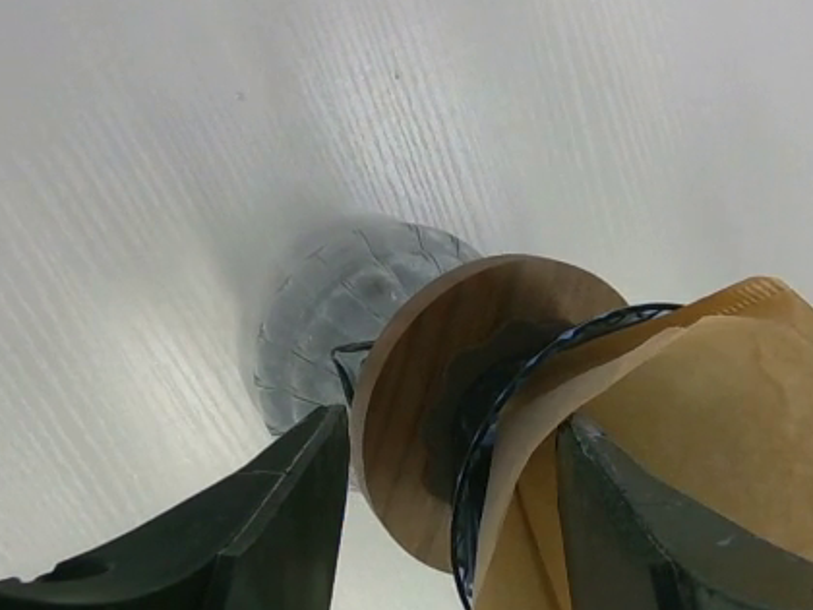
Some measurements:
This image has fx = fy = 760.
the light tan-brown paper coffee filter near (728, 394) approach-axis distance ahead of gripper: 2 centimetres.
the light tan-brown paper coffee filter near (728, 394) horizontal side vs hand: Right.
